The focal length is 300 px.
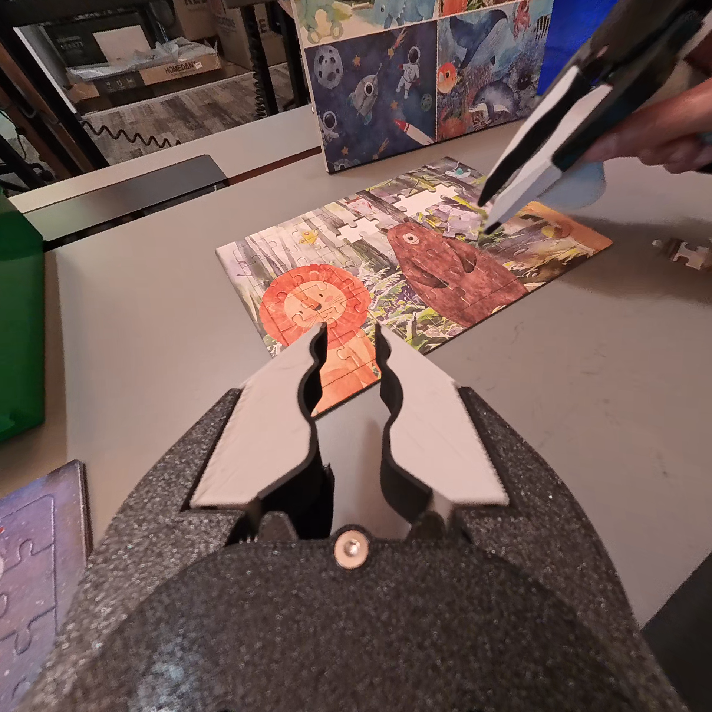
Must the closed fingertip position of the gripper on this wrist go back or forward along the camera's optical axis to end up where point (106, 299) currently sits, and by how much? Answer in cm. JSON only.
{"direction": "forward", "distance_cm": 12.2}

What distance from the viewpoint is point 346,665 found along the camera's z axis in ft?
0.130

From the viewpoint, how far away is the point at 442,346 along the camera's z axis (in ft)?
0.714

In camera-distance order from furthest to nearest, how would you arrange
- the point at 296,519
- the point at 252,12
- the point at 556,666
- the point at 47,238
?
the point at 252,12 > the point at 47,238 > the point at 296,519 > the point at 556,666

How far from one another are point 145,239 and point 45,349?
0.146 metres

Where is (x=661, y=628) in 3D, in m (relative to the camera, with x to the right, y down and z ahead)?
(0.126, 0.112, 0.123)

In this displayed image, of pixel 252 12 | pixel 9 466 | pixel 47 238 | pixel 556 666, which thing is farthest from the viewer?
pixel 252 12

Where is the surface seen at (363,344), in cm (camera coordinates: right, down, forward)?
(0.6, -0.9, 22.3)

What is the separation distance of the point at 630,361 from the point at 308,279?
24.5 centimetres

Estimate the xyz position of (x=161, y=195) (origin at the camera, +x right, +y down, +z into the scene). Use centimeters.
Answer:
(-24.5, -20.2, 37.6)

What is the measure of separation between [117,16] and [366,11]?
4402mm

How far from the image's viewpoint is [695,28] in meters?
0.144

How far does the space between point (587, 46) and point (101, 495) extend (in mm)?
429

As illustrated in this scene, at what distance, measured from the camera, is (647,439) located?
0.170 metres

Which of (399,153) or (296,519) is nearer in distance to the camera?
(296,519)

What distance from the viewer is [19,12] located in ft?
2.910

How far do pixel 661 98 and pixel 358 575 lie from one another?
291 mm

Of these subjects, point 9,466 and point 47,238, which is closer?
point 9,466

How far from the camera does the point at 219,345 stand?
0.234 metres

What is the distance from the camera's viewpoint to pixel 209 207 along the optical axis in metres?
0.349

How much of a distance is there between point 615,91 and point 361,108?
0.849ft

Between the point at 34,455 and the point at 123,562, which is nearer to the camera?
the point at 123,562

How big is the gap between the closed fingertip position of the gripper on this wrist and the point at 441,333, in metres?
0.094

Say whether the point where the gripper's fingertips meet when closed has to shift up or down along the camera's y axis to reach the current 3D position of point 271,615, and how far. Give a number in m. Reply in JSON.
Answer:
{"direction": "down", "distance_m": 0.053}

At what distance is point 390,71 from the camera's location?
32.8 cm

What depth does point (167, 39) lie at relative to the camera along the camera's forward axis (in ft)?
9.555

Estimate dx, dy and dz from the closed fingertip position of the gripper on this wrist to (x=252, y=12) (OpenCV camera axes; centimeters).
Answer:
(-46.2, -152.4, 118.4)
